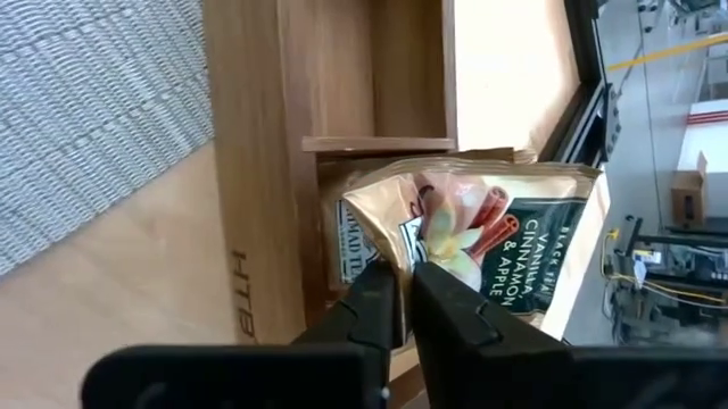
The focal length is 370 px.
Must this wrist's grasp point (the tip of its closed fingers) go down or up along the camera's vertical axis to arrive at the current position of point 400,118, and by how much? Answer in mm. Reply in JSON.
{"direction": "up", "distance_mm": 56}

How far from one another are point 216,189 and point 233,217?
1.3 cm

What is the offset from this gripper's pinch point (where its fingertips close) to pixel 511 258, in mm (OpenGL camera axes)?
(35, 2, -5)

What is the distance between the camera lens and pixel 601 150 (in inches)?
14.57

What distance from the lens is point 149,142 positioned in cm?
11.3

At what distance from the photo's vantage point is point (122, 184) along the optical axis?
0.108 metres

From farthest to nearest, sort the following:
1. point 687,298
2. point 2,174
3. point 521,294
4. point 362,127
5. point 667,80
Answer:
1. point 667,80
2. point 687,298
3. point 362,127
4. point 521,294
5. point 2,174

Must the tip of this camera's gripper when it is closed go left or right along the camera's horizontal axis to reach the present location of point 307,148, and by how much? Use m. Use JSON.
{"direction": "left", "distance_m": 0.026}

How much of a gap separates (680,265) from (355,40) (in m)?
4.995

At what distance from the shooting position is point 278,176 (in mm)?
103

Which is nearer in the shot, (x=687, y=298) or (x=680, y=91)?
(x=687, y=298)

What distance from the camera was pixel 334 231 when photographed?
0.109 meters

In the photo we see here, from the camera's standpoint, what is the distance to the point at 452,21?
143 millimetres

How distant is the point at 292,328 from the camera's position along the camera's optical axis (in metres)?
0.109

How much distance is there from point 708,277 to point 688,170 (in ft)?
7.483

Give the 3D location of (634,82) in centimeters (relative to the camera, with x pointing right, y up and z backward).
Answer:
(286.2, 131.9, -386.7)

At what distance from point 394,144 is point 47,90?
0.096 metres

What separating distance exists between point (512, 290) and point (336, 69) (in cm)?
10.9

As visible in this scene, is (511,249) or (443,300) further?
(511,249)

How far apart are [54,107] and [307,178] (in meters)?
0.070

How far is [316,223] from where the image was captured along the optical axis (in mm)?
104

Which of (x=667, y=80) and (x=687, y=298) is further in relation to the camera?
(x=667, y=80)

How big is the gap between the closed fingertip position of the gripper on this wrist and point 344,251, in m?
0.017

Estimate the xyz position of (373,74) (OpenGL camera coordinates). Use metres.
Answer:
(0.004, 0.060, -0.166)

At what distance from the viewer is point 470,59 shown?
23.4 centimetres

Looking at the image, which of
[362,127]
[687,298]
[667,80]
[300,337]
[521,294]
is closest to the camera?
[300,337]

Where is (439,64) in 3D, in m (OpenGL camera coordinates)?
(0.029, 0.055, -0.143)
